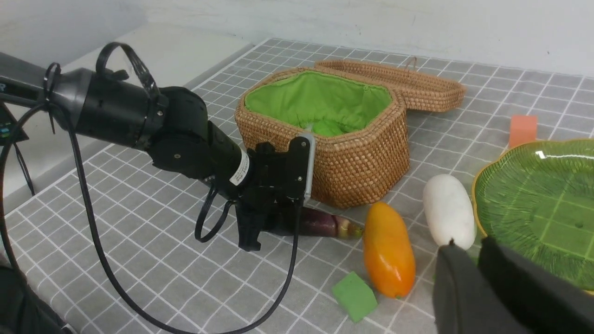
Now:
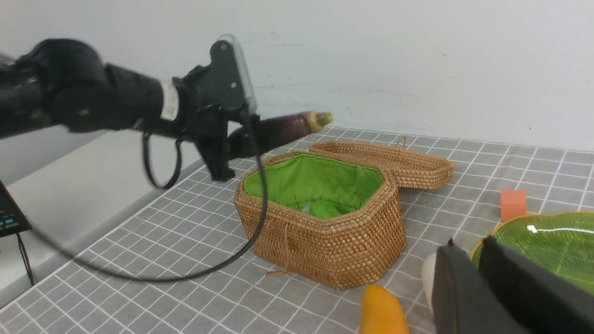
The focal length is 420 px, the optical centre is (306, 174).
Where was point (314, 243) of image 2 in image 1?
[316, 161]
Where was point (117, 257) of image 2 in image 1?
[116, 171]
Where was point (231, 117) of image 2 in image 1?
moved
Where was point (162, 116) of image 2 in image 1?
moved
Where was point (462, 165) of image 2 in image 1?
[473, 90]
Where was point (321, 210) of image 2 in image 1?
[324, 130]
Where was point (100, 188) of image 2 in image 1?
hidden
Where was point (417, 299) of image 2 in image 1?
[417, 219]
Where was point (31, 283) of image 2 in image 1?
[32, 193]
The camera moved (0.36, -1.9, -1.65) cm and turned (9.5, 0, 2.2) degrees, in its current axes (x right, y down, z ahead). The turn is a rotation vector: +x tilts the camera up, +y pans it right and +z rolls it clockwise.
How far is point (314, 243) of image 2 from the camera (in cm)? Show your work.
Same point in image 1: (316, 161)
Lens distortion: small
Without the rotation = (316, 161) rotated by (-9.5, 0, -2.2) degrees = (317, 231)
Disparity in y = 231 − 243 = -12 px
Pixels from centre = 231 − 174 = 57 px
Depth = (focal length × move down − pixels from centre × move ahead) / disparity = (420 × (-1.9) − 57 × (-1.65)) / (-12) = (-798 − (-94.05)) / (-12) = -703.95 / (-12) = 58.7 cm
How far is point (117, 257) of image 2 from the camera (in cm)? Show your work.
Same point in image 1: (116, 171)
Lens distortion: small
Without the rotation = (116, 171) rotated by (-9.5, 0, -2.2) degrees = (115, 249)
Disparity in y = 249 − 257 = -8 px, too small to triangulate
Depth by eye ≈ 84.3 cm
